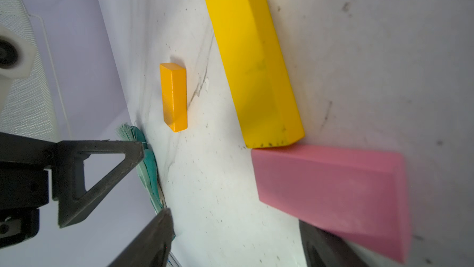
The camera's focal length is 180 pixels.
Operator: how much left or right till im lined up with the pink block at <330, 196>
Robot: Maybe 37 mm to the right.
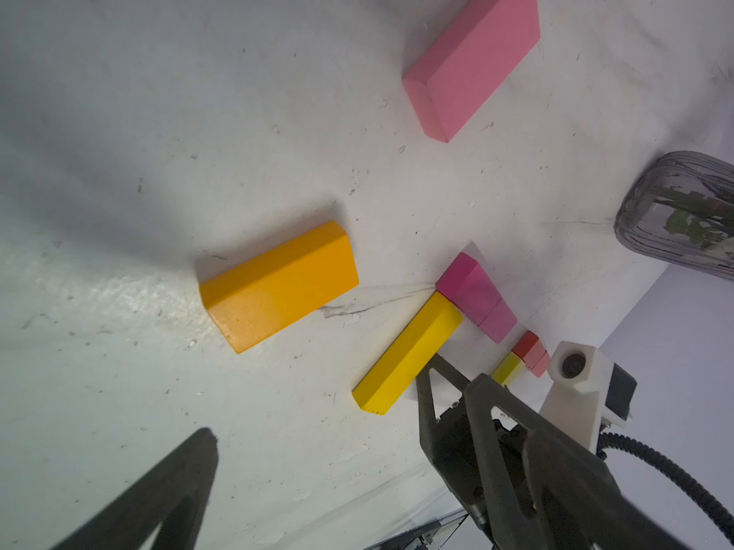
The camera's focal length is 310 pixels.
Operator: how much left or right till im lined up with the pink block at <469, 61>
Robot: Maybe 37 mm to the right.
